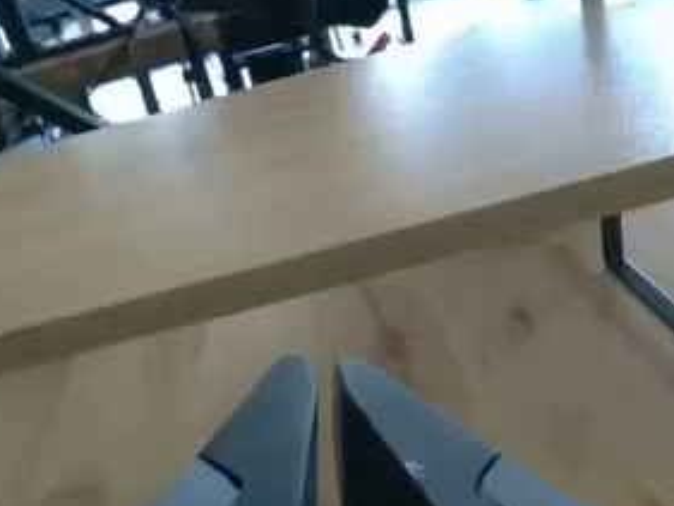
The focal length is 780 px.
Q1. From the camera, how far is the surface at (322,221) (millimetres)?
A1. 209 millimetres

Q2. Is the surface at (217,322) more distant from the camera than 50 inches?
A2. Nope

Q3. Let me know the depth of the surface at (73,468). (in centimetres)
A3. 37.4 centimetres

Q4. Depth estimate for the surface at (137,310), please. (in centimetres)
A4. 19.7 centimetres

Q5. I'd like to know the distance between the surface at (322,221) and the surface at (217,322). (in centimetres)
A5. 27.7 centimetres

